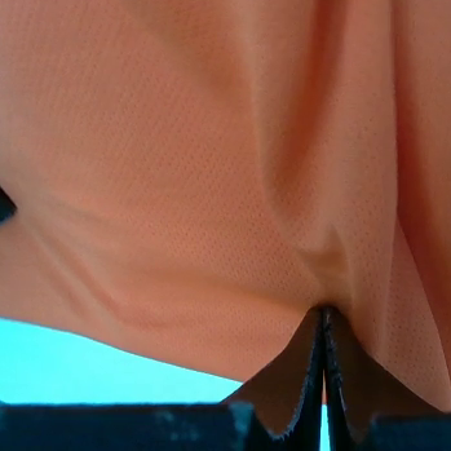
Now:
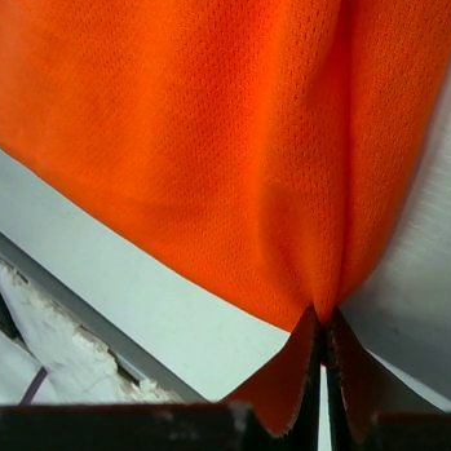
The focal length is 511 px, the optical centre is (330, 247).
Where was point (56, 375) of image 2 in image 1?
out of view
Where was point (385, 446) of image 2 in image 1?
on the gripper
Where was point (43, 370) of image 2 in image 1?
out of view
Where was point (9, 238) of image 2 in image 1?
out of view
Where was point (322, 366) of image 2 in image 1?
on the gripper
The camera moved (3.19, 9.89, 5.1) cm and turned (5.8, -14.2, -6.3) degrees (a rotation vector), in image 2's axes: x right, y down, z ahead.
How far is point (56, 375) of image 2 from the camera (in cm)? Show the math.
In image 1: out of view, so can't triangulate
Depth ≈ 37.6 cm
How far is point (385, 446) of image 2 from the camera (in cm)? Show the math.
In image 1: it moves with the camera, so can't triangulate
Depth ≈ 3.3 cm
